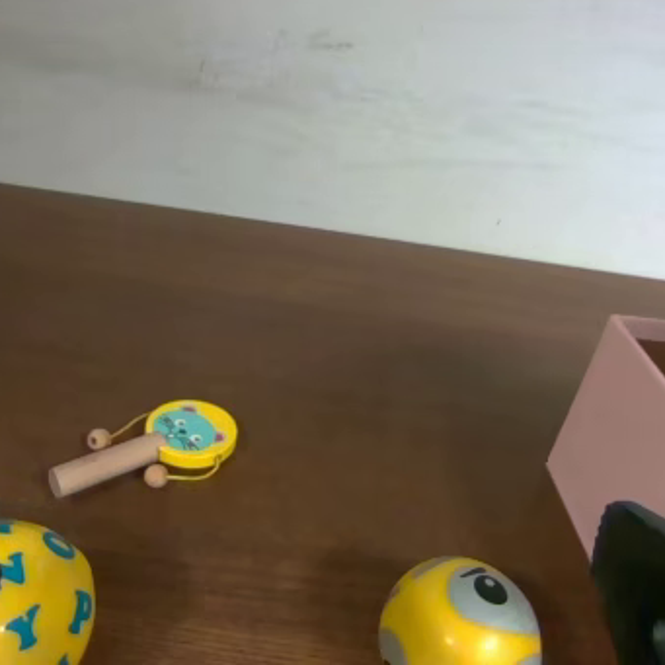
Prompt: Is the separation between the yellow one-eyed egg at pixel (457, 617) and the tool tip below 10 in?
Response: Yes.

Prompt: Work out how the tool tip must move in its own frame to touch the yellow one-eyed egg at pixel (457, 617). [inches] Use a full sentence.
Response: The gripper should go 2.1 in right, 4.5 in down and 3.1 in forward.

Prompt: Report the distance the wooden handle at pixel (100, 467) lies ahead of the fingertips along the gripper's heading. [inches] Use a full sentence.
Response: The forward distance from the fingertips along the gripper's pointing direction to the wooden handle at pixel (100, 467) is 6.8 in.

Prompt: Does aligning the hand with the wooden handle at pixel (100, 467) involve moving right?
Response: No.

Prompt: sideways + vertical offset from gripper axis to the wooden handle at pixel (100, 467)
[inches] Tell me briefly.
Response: It's 3.8 in left and 5.1 in down.

